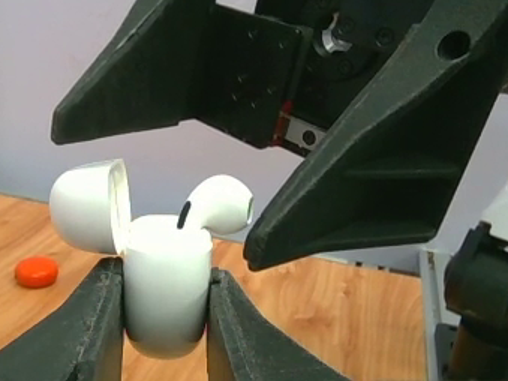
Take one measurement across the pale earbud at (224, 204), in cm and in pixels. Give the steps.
Actual size ≈ 1.7 cm
Edges: (187, 198), (252, 210)
Size in the image = √((252 - 187)² + (210 - 198)²) = 66 px
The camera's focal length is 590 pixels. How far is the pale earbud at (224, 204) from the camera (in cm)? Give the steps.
Depth = focal length × actual size / size in the image = 590 × 1.7 / 66 = 15.2 cm
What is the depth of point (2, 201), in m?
0.894
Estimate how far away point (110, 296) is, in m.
0.117
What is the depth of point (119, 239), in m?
0.131
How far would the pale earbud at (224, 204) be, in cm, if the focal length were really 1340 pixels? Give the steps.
Depth = focal length × actual size / size in the image = 1340 × 1.7 / 66 = 34.5 cm
